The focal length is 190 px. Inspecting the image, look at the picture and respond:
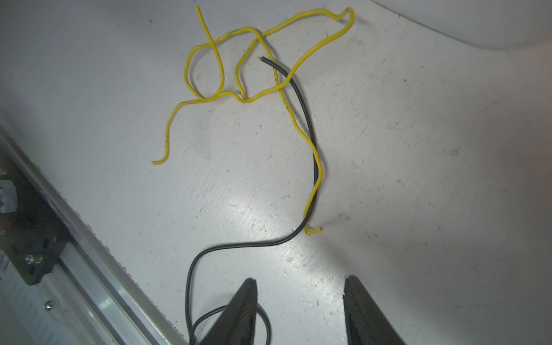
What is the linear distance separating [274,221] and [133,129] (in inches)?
7.10

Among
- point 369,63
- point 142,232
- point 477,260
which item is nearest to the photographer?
point 477,260

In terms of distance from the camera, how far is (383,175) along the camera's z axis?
0.138m

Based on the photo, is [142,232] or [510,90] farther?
[142,232]

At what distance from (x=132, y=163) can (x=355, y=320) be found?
0.793 ft

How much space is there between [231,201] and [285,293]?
84 millimetres

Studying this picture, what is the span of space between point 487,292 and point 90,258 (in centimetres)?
34.8

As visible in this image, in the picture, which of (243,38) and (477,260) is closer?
(477,260)

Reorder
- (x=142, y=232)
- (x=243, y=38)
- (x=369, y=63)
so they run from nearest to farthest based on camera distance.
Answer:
(x=369, y=63) < (x=243, y=38) < (x=142, y=232)

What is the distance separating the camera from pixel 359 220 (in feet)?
0.460

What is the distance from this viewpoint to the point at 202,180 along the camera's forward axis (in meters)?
0.179

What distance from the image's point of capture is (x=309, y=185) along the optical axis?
0.496 feet

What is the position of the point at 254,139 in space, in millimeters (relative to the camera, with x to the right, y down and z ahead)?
(-33, -31, 167)

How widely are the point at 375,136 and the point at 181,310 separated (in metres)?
0.219

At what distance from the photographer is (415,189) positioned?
13.2cm

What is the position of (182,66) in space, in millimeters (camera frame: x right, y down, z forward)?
(-108, -103, 188)

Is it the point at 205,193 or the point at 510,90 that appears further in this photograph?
the point at 205,193

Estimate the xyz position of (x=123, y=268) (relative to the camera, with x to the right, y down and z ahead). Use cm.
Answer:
(-17.6, 8.7, 19.8)

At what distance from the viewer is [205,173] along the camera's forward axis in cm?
17.8

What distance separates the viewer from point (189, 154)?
18.4 cm

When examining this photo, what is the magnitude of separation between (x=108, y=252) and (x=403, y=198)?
28.8cm

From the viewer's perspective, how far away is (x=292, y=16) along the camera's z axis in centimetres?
15.7

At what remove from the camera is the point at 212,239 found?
0.172 m
